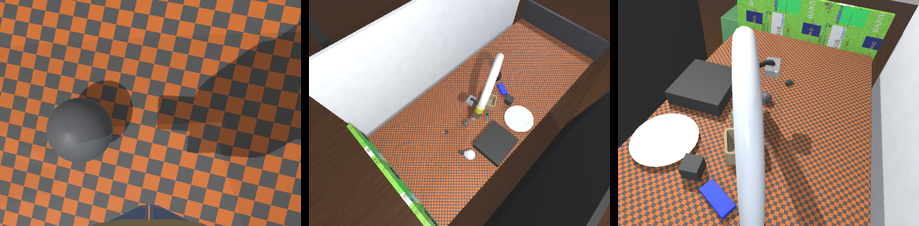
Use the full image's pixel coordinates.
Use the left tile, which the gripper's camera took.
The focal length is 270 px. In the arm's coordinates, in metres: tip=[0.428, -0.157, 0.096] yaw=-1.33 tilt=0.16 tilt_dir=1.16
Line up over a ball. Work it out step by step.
Ball: pixel (79, 130)
Where the gripper would land: (159, 182)
Error right in the image ≈ -0.040 m
Error up in the image ≈ 0.038 m
Image right, in the arm's axes = (cos(yaw), sin(yaw)) = (cos(-1.33), sin(-1.33)) = (0.238, -0.971)
Image up, in the arm's axes = (-sin(yaw), cos(yaw)) = (0.971, 0.238)
Move = error right × image right + error up × image up = -0.040 × (0.238, -0.971) + 0.038 × (0.971, 0.238) = (0.027, 0.048) m
Target = tip + move = (0.428, -0.157) + (0.027, 0.048) = (0.455, -0.109) m
Length of the move = √(0.027² + 0.048²) = 0.055 m
Lined up to begin with (within 0.02 m)? 0.055 ≥ 0.02, so no
